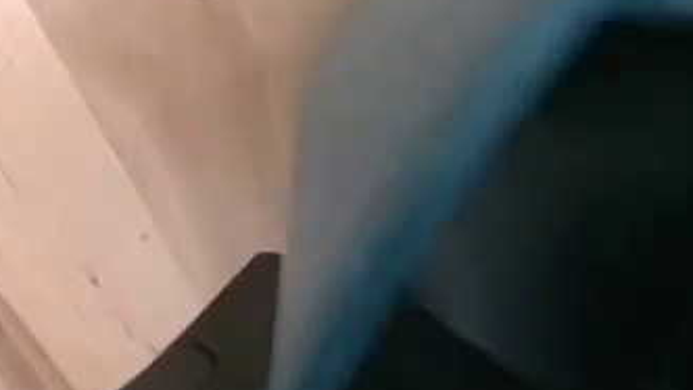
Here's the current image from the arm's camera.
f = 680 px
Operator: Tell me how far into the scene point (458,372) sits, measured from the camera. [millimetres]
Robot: 69
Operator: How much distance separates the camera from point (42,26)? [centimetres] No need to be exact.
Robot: 13
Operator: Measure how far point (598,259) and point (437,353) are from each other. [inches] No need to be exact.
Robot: 4
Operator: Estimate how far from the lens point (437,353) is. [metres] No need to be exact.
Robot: 0.07
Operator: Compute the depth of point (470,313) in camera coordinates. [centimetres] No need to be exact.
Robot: 17
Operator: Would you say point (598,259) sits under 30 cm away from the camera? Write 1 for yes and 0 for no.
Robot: 1
